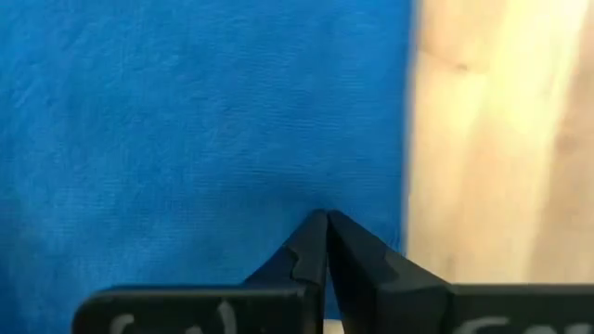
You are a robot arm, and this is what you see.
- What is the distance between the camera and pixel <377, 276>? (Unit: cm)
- 6.0 centimeters
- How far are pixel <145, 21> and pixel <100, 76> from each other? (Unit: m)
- 0.023 meters
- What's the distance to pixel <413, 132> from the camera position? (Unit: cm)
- 12.3 centimeters
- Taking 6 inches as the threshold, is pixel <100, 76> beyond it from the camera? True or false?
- False
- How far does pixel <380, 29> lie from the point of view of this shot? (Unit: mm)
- 117 millimeters
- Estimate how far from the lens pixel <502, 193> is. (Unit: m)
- 0.136 meters
